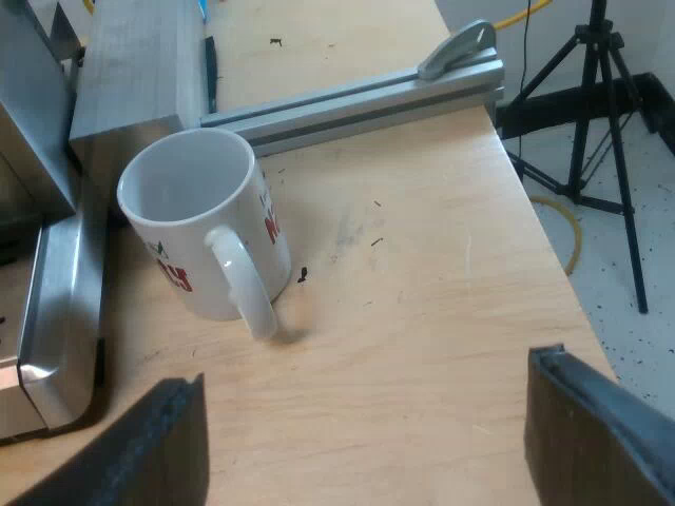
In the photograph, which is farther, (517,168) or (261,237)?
(517,168)

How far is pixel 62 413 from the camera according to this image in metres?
0.368

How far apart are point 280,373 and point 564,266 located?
3.351 ft

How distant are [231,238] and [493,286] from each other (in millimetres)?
164

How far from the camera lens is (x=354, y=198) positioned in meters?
0.468

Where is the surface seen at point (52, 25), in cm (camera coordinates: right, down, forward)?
(-27.6, -22.4, 60.7)

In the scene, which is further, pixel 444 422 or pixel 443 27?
pixel 443 27

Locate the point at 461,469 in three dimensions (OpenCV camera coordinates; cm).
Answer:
(5.8, 10.5, 33.2)

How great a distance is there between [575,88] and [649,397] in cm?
73.8

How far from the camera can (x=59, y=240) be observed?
1.360 feet

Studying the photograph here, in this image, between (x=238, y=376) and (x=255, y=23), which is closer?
(x=238, y=376)

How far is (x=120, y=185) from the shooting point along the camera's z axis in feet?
1.215

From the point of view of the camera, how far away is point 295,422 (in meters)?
0.364

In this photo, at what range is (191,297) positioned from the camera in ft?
1.317

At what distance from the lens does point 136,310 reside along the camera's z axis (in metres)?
0.436

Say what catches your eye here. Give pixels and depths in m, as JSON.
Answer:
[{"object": "mug", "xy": [199, 221], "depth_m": 0.344}]

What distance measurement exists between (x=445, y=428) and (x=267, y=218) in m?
0.158

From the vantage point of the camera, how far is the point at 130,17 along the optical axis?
53.5 cm
